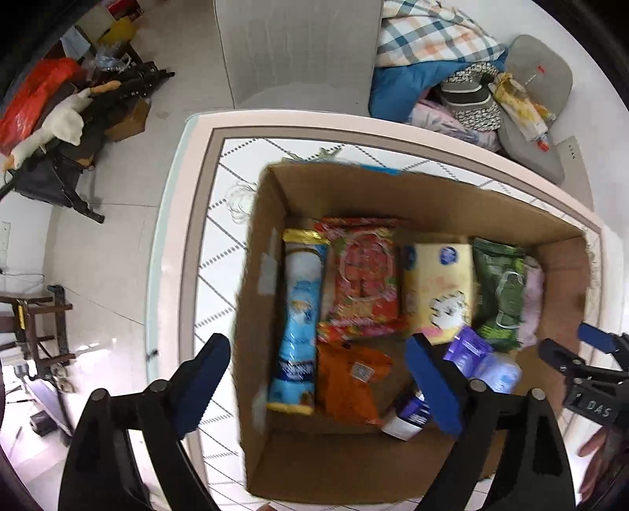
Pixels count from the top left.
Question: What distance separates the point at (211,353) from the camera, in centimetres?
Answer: 8.6 cm

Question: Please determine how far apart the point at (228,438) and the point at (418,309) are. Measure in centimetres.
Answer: 27.6 cm

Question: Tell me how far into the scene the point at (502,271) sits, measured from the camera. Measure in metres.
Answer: 0.197 m

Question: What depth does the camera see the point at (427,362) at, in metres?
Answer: 0.083 m

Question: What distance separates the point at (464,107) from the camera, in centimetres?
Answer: 58.3 cm

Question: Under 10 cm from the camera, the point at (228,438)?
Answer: no

